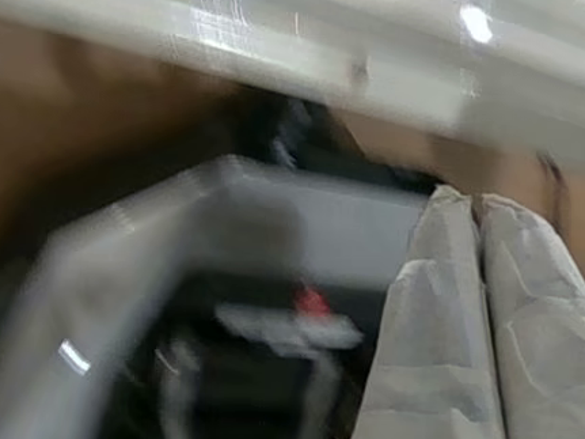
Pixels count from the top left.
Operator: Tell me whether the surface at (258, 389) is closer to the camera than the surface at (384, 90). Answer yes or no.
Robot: no
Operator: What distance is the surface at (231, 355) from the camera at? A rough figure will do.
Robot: It's roughly 85 cm from the lens.
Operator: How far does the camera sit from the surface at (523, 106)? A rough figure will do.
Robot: Roughly 31 cm.
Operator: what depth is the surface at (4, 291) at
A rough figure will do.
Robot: That's 74 cm.
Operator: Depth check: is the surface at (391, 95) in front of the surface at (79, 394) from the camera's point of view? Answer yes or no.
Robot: yes
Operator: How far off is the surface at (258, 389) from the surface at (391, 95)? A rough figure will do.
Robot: Roughly 62 cm in a straight line.
